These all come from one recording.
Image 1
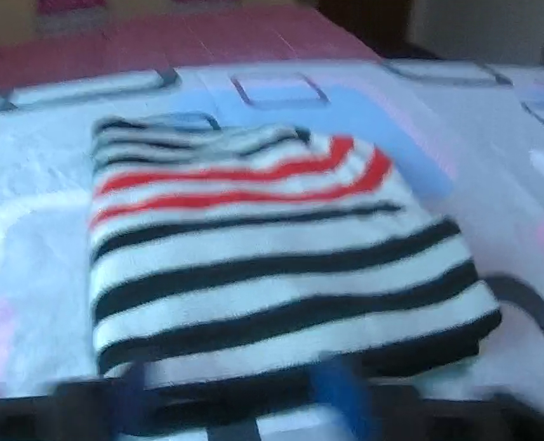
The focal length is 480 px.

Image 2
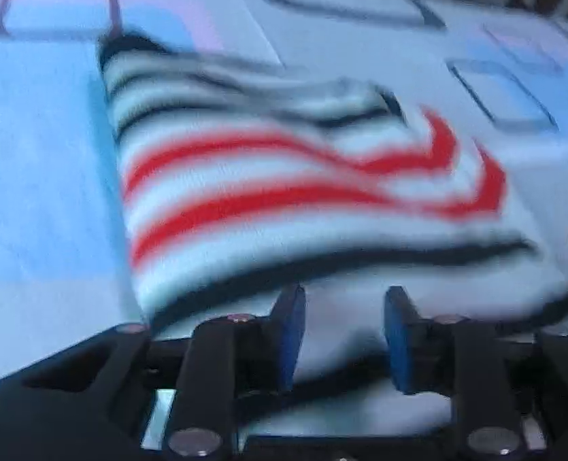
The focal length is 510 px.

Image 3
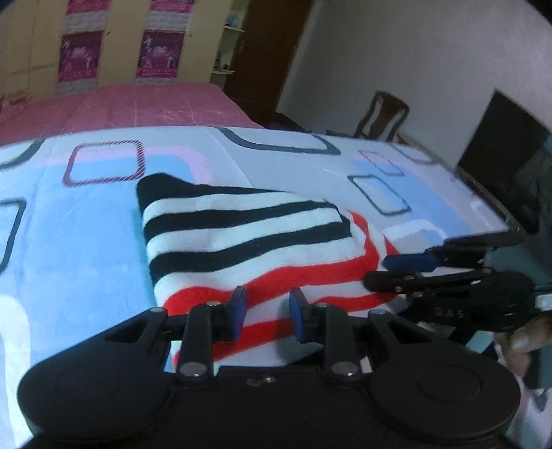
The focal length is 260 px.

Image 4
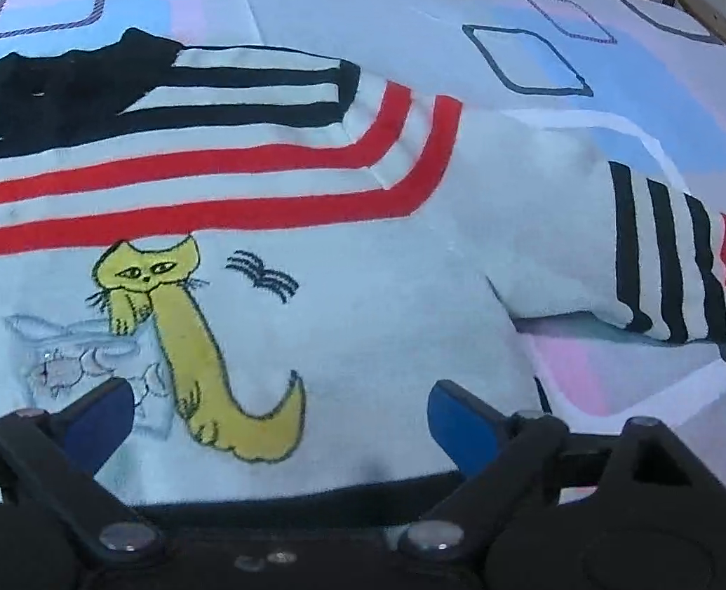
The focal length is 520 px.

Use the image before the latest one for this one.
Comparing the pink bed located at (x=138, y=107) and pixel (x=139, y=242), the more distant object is the pink bed located at (x=138, y=107).
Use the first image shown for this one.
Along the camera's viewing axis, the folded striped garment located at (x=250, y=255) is 24.2 centimetres out.
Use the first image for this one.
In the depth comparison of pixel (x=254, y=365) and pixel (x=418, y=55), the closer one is pixel (x=254, y=365).
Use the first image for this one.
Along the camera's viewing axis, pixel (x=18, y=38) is 203.3 centimetres out.
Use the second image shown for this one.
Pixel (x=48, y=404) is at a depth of 6.9 centimetres.
